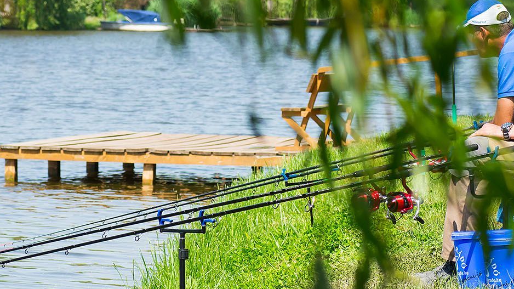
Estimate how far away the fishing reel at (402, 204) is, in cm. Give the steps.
Edge pixels: (402, 178), (422, 224)
True size ≈ 30.9 cm
Apparent size = √((422 - 402)² + (224 - 178)²) = 50 px
Focal length ≈ 2240 px
Distance = focal length × true size / apparent size = 2240 × 30.9 / 50 = 1384.3 cm
